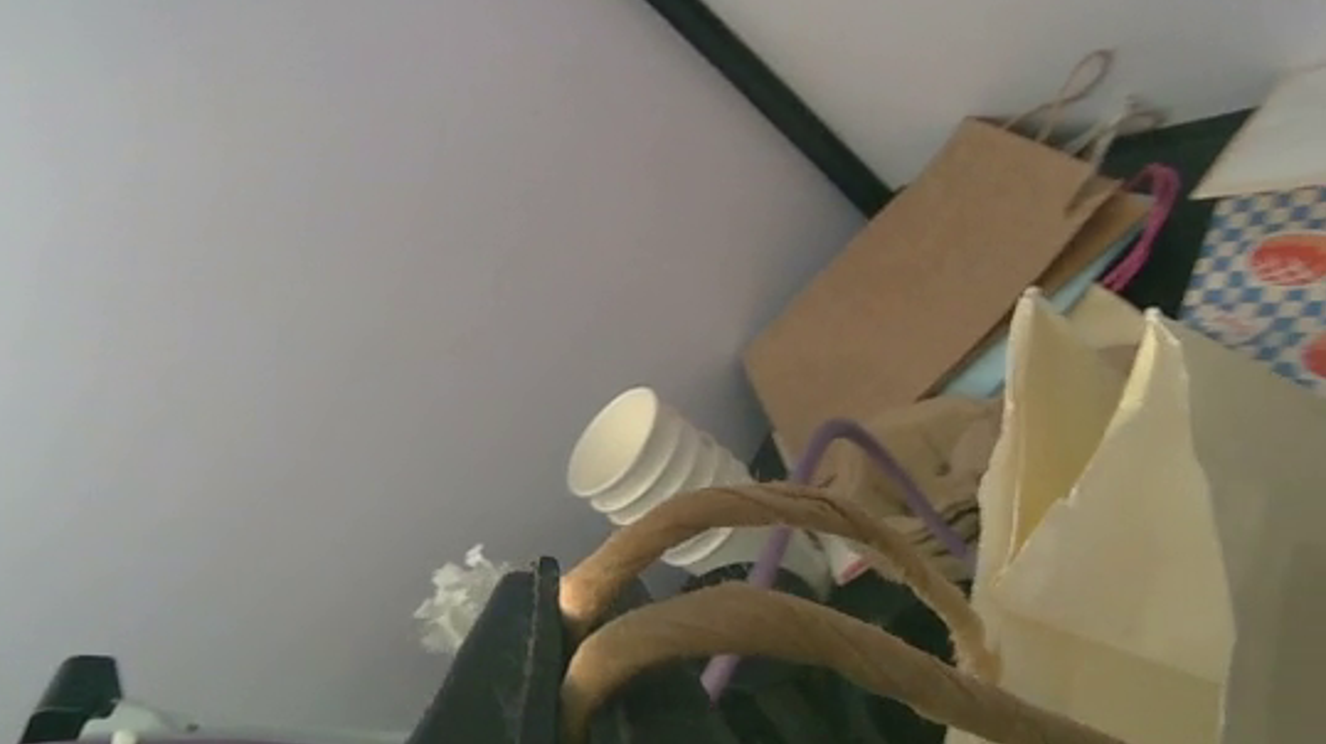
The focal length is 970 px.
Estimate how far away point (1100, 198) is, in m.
0.65
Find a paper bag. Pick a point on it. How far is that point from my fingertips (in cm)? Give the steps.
Where the fingertips would meet: pixel (570, 619), depth ≈ 9.6 cm
Paper bag: pixel (942, 262), depth ≈ 77.9 cm
Ahead = object depth − fingertip depth = 77.9 − 9.6 = 68.3 cm
Right of the fingertips ≈ 32.2 cm
Down from the fingertips ≈ -5.1 cm
Straight-line distance = √(ahead² + right² + down²) = √(68.3² + 32.2² + (-5.1)²) = 75.7 cm
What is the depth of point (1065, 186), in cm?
67.5
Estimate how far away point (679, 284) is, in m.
0.94
